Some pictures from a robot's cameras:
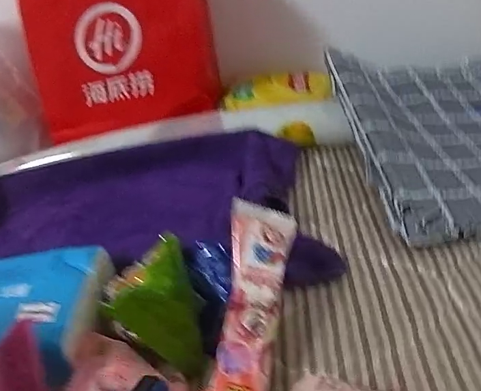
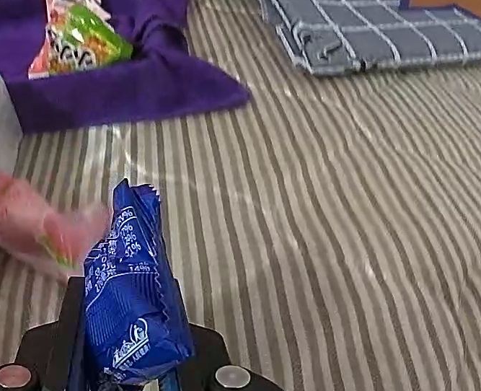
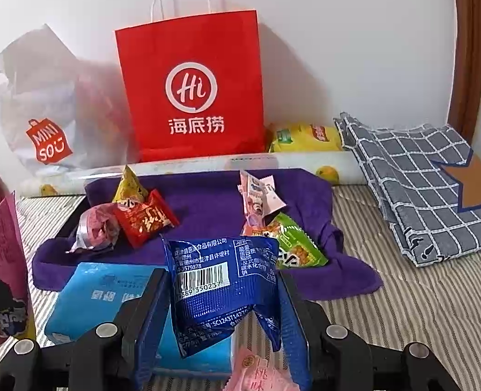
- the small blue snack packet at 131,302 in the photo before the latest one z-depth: 0.08 meters
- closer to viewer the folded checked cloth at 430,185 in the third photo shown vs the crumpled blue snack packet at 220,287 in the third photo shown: the crumpled blue snack packet
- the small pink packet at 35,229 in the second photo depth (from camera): 0.18 meters
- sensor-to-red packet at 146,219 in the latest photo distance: 0.34 meters
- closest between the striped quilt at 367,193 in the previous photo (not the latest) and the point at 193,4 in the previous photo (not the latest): the striped quilt at 367,193 in the previous photo (not the latest)
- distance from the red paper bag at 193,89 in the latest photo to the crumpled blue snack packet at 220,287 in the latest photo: 0.38 meters
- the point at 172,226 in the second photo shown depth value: 0.22 meters
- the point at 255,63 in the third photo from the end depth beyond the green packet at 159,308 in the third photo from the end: 0.37 meters
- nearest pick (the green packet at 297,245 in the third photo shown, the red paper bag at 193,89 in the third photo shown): the green packet
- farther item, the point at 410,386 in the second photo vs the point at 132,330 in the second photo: the point at 410,386 in the second photo
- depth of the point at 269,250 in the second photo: 0.21 meters
